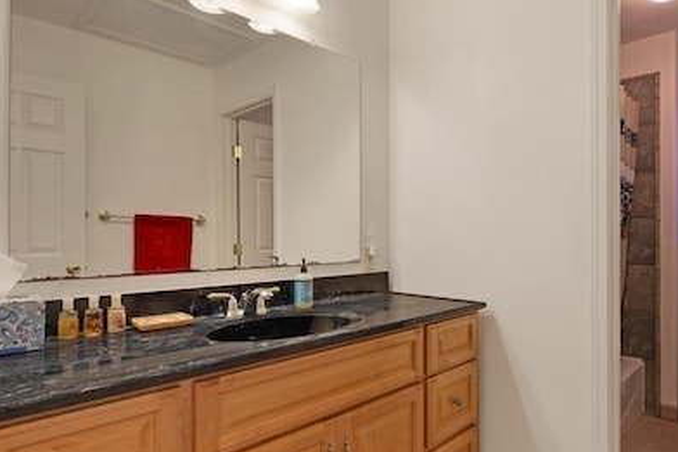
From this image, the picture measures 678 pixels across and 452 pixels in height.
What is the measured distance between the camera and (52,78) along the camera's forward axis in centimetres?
151

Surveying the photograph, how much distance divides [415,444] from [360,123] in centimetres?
137

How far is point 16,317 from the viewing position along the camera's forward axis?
1260 millimetres

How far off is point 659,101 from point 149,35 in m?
2.83

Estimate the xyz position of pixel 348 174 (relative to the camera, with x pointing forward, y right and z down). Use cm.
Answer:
(220, 6, -23)

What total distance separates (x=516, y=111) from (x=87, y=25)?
57.4 inches

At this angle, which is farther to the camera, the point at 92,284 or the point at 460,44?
the point at 460,44

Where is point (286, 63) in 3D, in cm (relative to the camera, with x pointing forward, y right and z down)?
(199, -20, -65)

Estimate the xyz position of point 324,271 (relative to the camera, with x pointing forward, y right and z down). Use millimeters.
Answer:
(2115, -51, 199)

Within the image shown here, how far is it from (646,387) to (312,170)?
8.06ft

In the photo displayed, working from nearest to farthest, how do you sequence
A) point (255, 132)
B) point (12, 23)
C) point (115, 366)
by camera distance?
point (115, 366) < point (12, 23) < point (255, 132)

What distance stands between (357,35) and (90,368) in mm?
1737

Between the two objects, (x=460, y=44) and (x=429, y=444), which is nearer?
(x=429, y=444)

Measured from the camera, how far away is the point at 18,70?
4.77 feet

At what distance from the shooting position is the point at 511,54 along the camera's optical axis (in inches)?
71.9

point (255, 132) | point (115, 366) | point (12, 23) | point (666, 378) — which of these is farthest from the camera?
point (666, 378)

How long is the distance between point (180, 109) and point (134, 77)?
16cm

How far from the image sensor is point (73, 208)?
1.53 metres

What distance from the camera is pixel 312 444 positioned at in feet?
4.35

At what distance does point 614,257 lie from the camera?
154 cm

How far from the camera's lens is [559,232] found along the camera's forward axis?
1.66 m

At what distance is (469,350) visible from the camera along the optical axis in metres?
1.84

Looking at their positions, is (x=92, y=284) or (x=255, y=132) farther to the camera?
(x=255, y=132)
